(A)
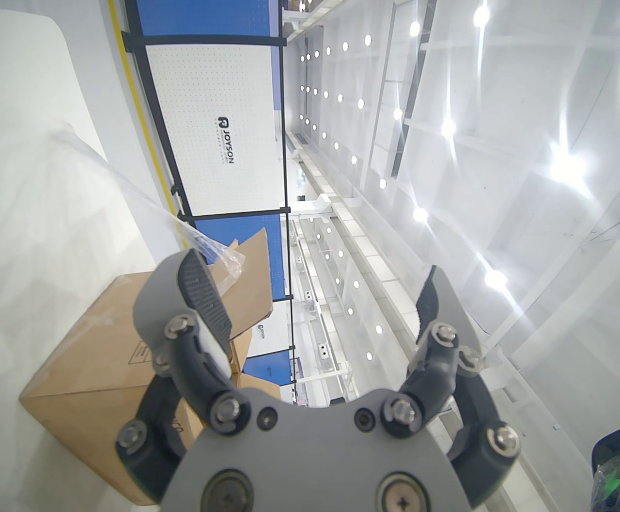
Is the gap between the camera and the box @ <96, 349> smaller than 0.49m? yep
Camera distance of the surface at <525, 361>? 5.46m
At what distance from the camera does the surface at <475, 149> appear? 5.97m
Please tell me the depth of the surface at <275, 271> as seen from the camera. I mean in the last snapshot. 3.21m
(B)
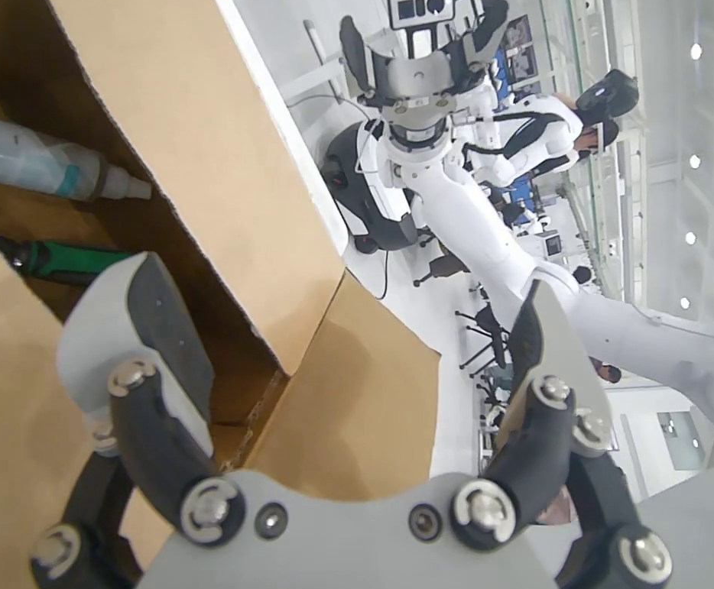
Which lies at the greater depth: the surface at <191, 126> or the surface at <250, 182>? the surface at <250, 182>
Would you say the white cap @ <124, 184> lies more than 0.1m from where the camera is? yep
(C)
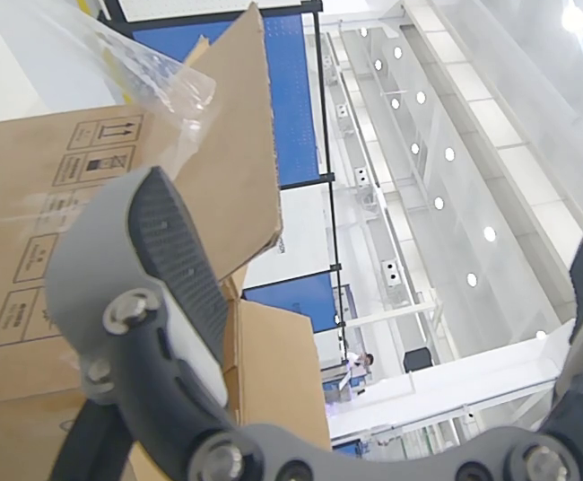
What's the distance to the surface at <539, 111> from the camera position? 7.32m
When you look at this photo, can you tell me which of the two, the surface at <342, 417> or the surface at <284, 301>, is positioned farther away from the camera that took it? the surface at <342, 417>
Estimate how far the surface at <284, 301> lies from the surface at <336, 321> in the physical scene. 0.78m
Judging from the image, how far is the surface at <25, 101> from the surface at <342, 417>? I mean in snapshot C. 6.90m
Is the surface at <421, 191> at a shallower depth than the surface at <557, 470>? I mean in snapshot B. nope
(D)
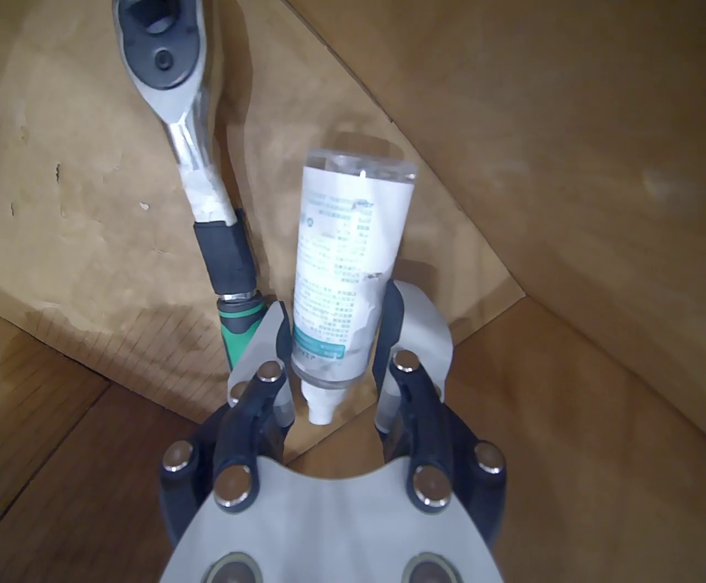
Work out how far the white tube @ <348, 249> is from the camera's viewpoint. 0.09m
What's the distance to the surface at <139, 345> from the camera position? 0.16m
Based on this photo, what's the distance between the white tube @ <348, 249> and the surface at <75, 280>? 0.15m
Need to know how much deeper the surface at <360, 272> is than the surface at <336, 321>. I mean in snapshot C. 2.84m
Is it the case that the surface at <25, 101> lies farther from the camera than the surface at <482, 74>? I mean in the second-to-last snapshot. nope
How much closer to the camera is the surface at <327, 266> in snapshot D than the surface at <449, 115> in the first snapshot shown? 6.36m
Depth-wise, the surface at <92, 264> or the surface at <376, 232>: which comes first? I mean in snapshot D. the surface at <376, 232>
